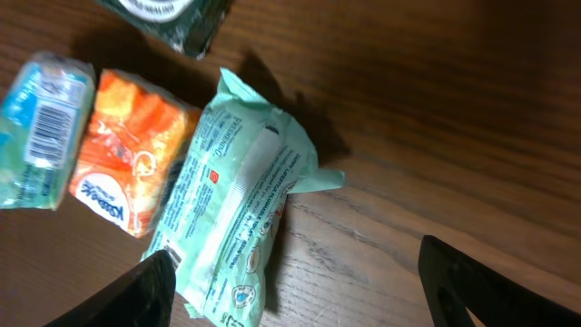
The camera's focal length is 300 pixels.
<question>If the box drawn around the mint wipes pack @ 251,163 is expanded until it covers the packet @ 142,125 too, which vertical edge of the box stays where it was, the right or left one?
A) right
B) left</question>
<answer>A</answer>
<question>Someone meant to say 'the right one' of the packet @ 142,125 and the mint wipes pack, as the camera sees them, but said 'the left one' by mistake. Which did they intend, the mint wipes pack or the packet @ 142,125?
A) the mint wipes pack
B) the packet</question>
<answer>A</answer>
